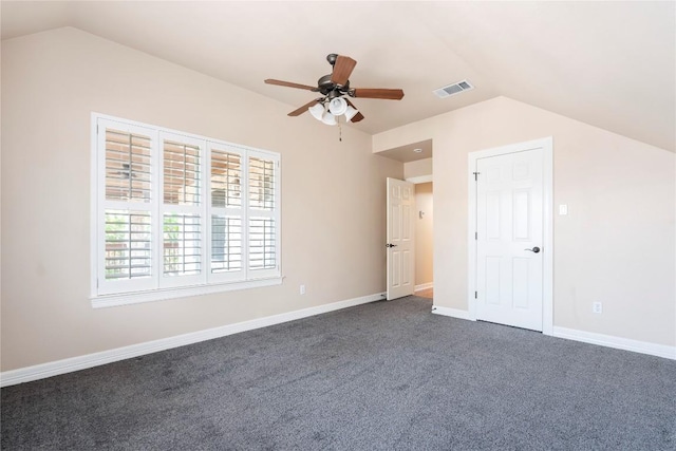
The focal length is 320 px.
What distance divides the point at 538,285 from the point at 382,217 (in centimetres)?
270

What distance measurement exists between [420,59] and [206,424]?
3475 millimetres

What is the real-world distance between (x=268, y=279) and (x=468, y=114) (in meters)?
3.50

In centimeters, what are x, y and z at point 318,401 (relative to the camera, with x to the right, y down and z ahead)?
(-14, 122, 219)

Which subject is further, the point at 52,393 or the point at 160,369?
the point at 160,369

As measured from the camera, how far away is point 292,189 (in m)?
4.33

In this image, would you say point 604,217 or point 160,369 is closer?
point 160,369

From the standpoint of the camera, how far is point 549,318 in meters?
3.65

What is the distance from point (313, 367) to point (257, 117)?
2.99 metres

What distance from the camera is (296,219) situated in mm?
4367

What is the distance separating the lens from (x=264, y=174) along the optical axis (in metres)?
4.05

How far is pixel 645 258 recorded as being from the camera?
312 centimetres

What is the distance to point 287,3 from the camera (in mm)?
2350

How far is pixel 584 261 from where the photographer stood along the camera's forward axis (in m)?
3.45

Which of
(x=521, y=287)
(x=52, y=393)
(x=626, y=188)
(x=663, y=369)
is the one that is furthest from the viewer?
(x=521, y=287)

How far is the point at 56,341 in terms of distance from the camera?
262 centimetres

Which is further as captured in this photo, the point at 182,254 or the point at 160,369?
the point at 182,254

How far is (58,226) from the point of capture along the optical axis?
2.64 m

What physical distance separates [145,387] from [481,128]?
4.62 metres

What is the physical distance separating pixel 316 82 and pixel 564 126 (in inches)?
113

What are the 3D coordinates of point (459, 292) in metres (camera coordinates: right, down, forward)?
(1.72, 0.94, 4.46)

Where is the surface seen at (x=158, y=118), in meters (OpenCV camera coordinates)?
(-1.81, -1.08, 3.21)

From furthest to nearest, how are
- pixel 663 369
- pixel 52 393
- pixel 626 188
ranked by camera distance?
pixel 626 188
pixel 663 369
pixel 52 393
